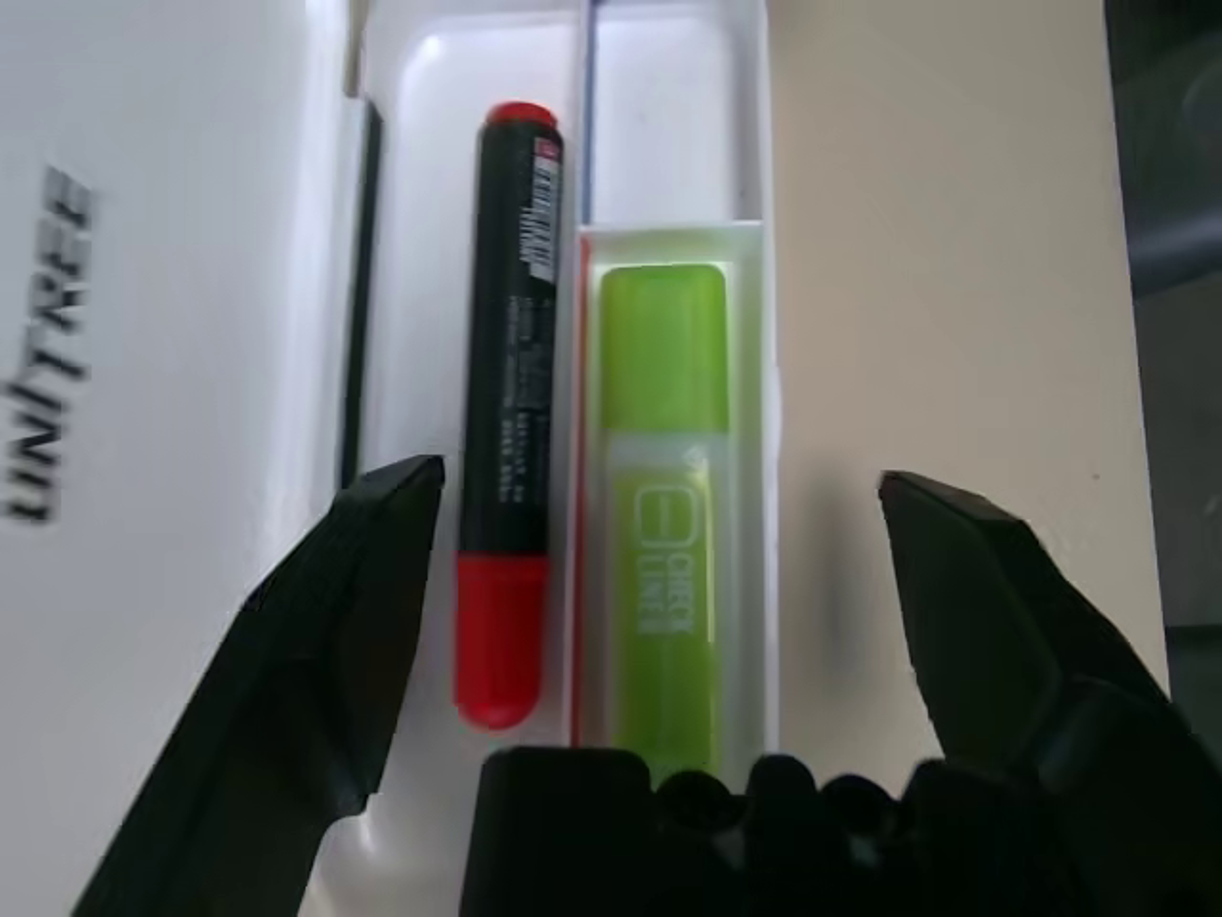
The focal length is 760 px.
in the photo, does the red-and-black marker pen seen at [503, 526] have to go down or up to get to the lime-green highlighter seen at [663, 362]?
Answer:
Up
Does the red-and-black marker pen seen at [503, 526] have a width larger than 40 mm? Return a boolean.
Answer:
False
